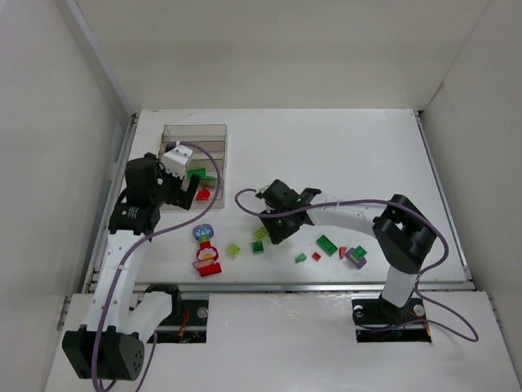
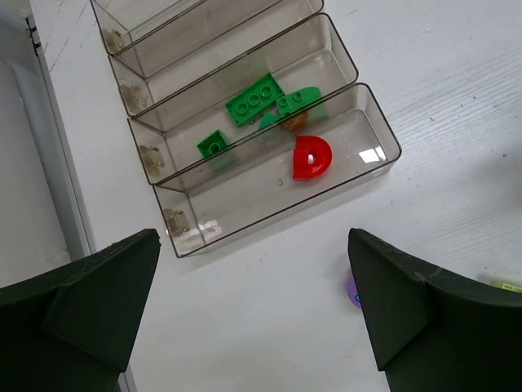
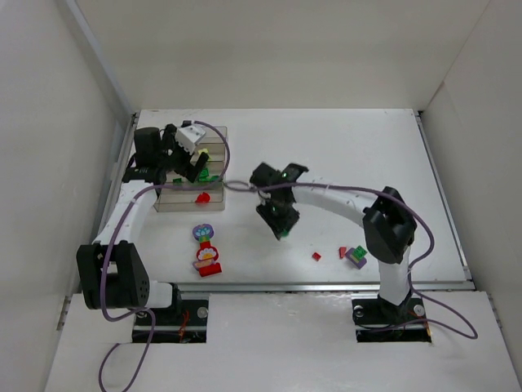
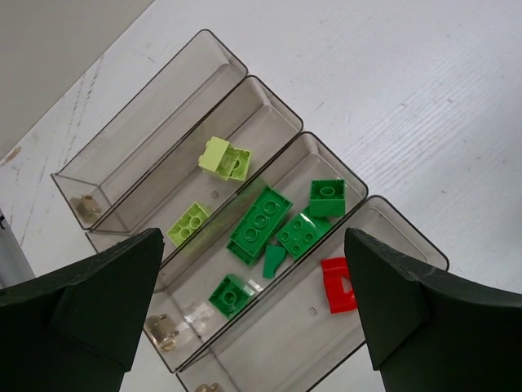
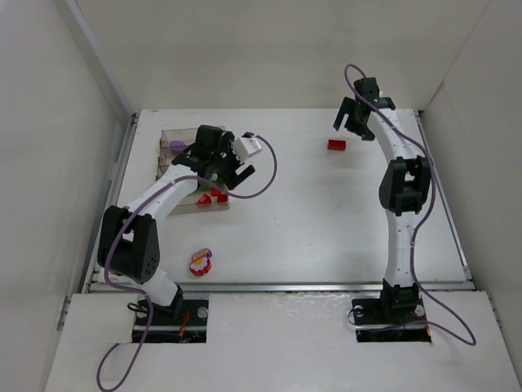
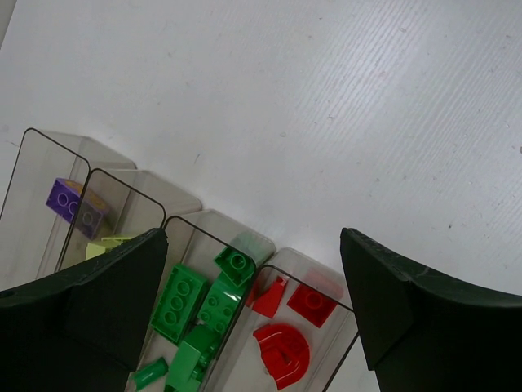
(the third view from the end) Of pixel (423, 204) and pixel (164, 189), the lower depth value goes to pixel (423, 204).
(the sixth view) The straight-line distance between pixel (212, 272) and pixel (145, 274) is 174 mm.
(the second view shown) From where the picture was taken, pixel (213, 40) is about 389 mm away.
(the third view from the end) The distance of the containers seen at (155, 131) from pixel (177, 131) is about 31 mm.
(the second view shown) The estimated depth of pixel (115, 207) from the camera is 403 mm.
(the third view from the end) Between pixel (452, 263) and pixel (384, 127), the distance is 141 mm.
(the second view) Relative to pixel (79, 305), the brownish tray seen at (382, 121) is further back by 195 mm.
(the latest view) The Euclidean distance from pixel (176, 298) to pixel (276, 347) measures 98 mm.
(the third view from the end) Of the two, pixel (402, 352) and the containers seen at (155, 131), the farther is the containers seen at (155, 131).
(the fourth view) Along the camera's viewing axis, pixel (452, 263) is 282 mm out.
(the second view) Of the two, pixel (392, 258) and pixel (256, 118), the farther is pixel (256, 118).
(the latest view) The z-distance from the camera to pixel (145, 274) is 125 mm.
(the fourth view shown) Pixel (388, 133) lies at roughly 313 mm from the camera.
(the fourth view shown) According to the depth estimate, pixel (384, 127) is 315 mm from the camera.
